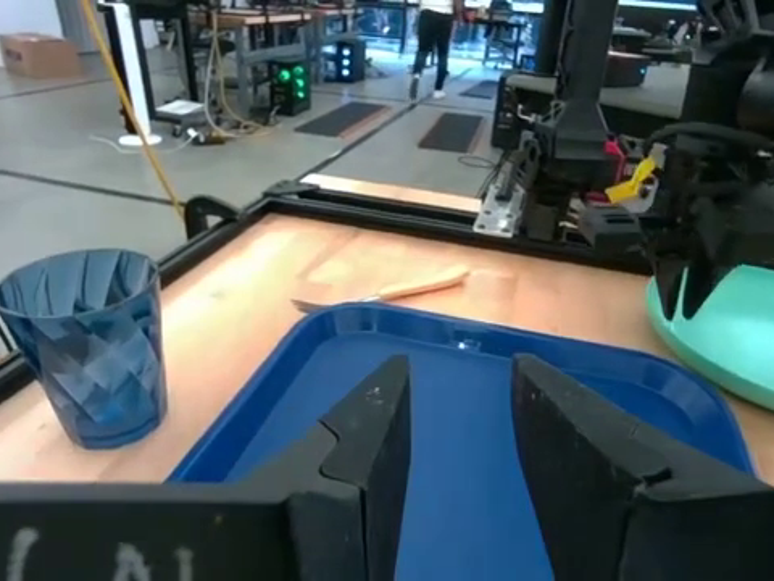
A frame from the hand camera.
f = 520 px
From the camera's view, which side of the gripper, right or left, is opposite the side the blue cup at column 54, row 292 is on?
right
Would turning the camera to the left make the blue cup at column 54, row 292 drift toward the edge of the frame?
no
